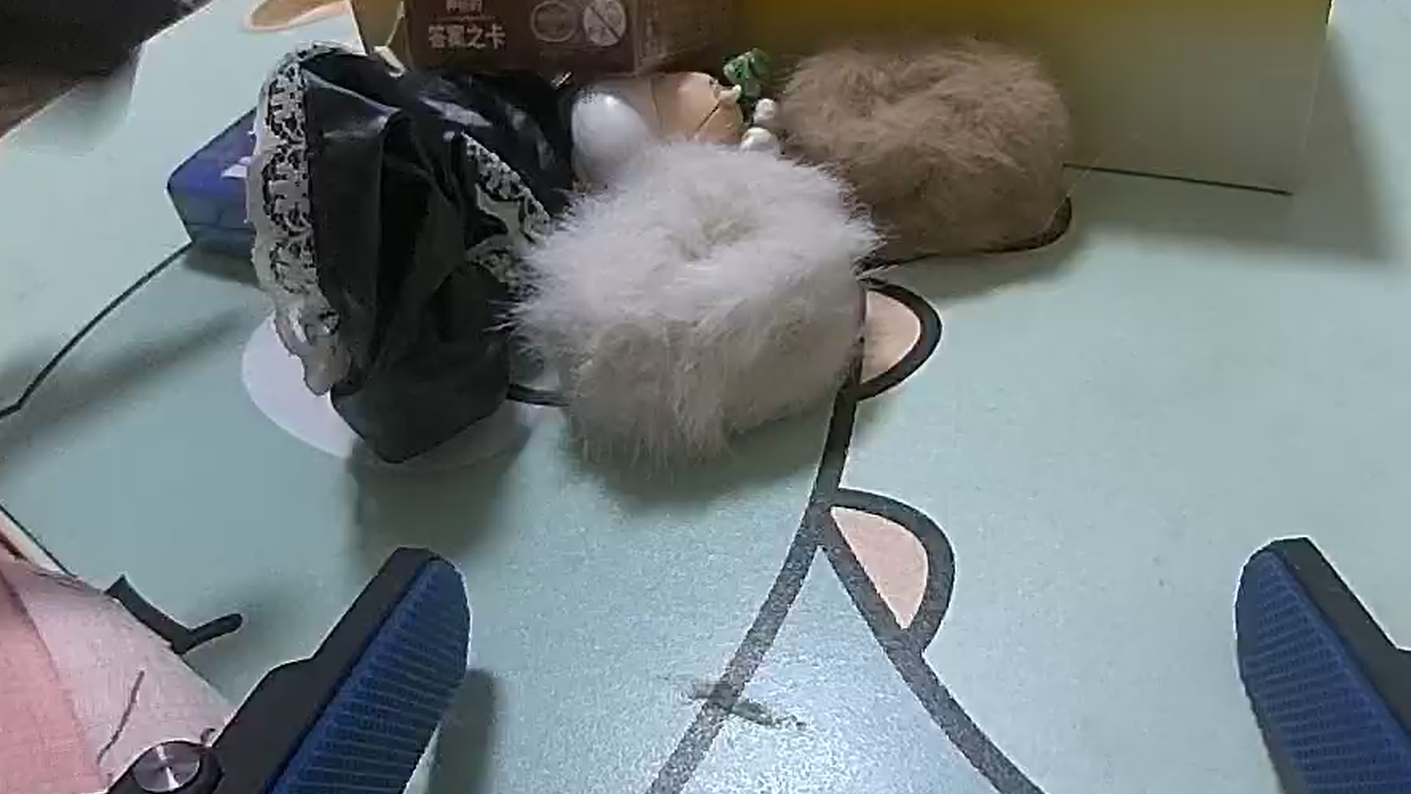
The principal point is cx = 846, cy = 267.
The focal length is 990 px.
Find the tan fuzzy hair scrunchie in the camera frame (x right, y down, z forward) and report its coordinates in mm.
[19, -26, 175]
